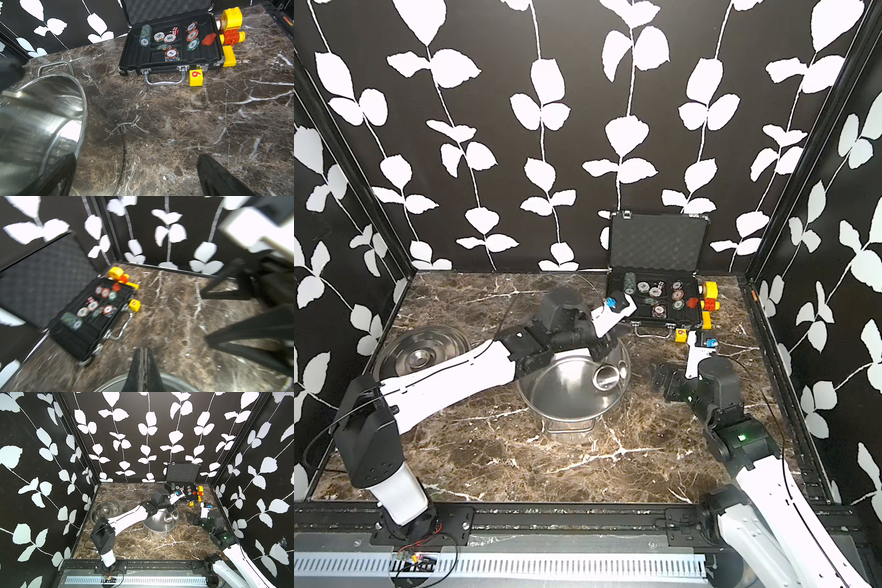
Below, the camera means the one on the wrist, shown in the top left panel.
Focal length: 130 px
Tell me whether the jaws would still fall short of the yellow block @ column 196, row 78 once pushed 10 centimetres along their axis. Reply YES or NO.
YES

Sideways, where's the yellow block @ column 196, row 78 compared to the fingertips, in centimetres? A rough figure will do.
right by 14

